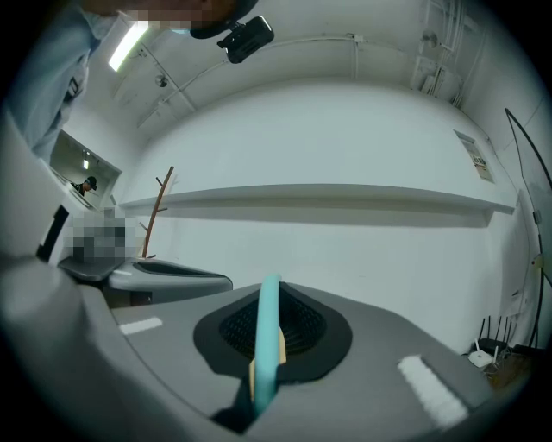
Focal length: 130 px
Which is nearer in depth, the spot at pixel 180,210 or the spot at pixel 301,116? Answer in a sentence.
It's the spot at pixel 301,116.
What depth does the camera see the spot at pixel 182,145 at? Tell me briefly.
Roughly 123.7cm from the viewpoint.
What's the z-distance of the spot at pixel 243,145 from the camera? Answer in a sentence.
It's about 83.7cm away.
Depth of the spot at pixel 194,248 from the viewer? Tell me briefly.
Looks like 85.7cm.
the depth at the spot at pixel 354,289? Tell me briefly.
Somewhere near 51.4cm.
